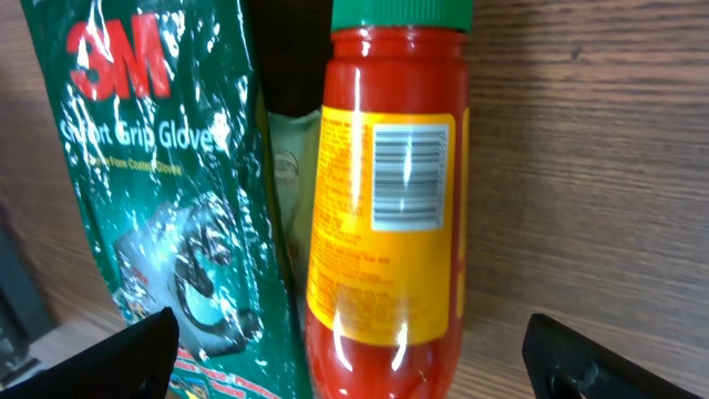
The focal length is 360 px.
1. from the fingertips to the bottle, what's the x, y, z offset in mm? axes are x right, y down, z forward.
11, -20, 11
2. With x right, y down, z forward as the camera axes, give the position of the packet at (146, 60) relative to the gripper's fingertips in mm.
-77, -87, 40
